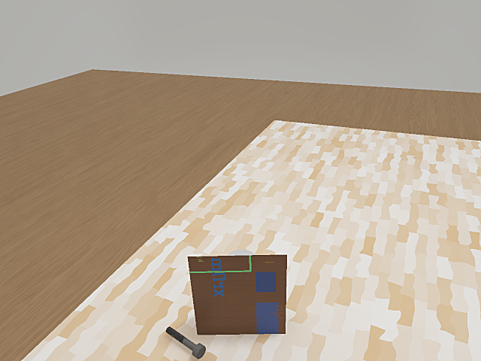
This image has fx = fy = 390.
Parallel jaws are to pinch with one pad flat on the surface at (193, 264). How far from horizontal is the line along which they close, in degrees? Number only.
0

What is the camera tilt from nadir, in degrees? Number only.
63

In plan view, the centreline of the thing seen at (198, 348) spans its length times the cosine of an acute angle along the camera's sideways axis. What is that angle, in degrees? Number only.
38

